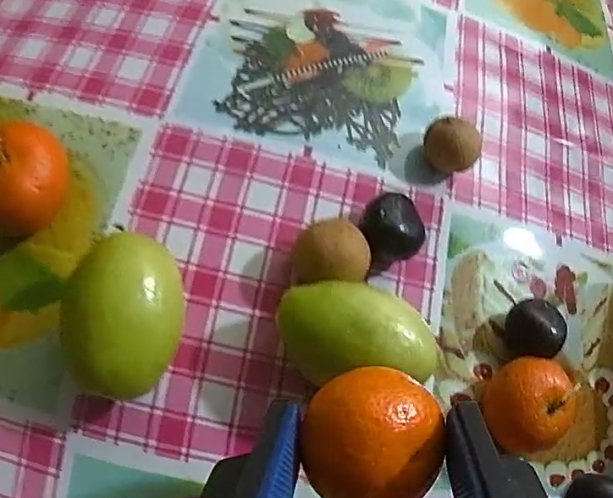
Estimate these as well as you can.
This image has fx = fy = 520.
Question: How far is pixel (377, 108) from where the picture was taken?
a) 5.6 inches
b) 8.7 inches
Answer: b

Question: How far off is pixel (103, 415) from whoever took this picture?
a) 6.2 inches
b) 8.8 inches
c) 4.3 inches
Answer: a

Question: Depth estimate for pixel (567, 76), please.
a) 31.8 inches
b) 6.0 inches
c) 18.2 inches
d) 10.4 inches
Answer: d

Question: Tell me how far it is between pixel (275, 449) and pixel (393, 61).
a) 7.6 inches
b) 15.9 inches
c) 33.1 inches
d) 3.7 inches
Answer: a

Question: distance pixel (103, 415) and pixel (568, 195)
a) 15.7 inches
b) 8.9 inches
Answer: b

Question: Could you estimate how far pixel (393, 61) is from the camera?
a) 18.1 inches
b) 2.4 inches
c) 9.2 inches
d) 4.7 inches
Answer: c

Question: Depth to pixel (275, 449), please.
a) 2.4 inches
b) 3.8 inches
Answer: b

